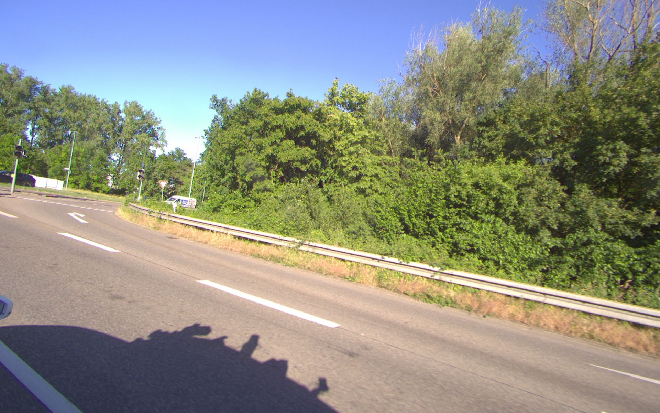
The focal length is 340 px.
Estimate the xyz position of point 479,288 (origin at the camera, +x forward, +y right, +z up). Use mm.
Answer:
(7723, 3362, -1583)

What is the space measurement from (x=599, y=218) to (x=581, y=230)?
715mm

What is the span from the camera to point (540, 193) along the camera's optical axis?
11.0 metres

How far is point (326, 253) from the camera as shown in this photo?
996 centimetres

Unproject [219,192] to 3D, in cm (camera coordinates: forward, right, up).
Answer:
(2785, -924, 180)

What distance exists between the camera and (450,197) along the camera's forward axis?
1208 centimetres

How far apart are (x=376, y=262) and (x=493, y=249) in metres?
4.41

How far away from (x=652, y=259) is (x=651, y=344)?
13.0ft

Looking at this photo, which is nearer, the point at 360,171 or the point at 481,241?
the point at 481,241

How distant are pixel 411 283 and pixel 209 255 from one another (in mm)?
5910

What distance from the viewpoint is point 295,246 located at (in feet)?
34.3

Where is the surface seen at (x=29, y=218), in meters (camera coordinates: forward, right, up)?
(11.73, -10.44, -0.08)

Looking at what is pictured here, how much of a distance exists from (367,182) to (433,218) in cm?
1518

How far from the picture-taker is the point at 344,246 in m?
10.0

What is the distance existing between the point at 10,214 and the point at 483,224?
54.1 feet

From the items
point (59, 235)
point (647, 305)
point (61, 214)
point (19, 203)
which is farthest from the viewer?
point (19, 203)

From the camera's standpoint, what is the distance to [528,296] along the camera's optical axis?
284 inches

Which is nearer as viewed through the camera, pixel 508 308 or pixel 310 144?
pixel 508 308

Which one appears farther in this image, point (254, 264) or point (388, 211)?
point (388, 211)

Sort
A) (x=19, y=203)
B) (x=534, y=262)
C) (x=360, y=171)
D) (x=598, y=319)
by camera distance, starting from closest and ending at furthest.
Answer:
(x=598, y=319)
(x=534, y=262)
(x=19, y=203)
(x=360, y=171)

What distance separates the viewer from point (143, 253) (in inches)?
341

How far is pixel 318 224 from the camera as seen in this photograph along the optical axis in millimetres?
21821

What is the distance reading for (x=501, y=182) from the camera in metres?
11.0
